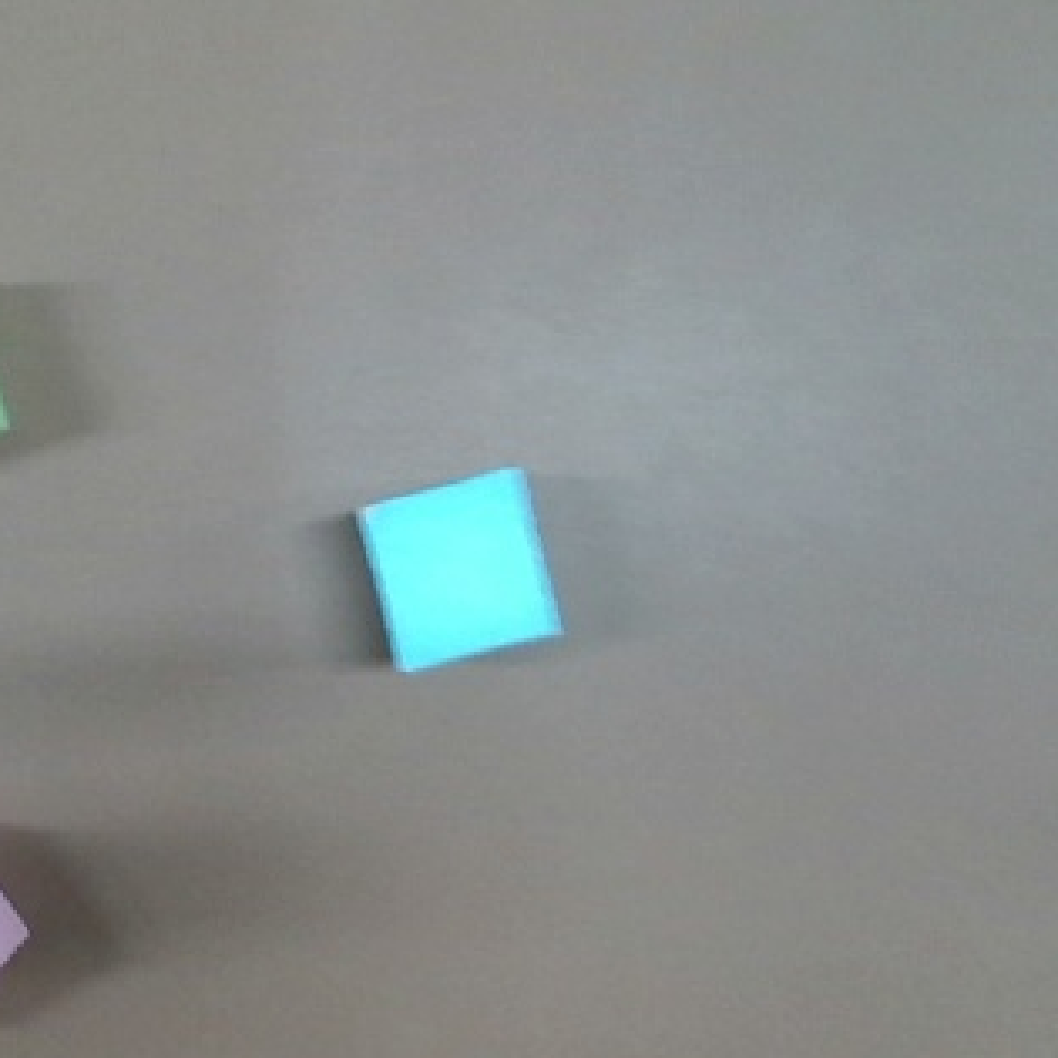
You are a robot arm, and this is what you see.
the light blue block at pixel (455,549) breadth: 0.060 metres
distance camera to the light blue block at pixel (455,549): 0.465 metres
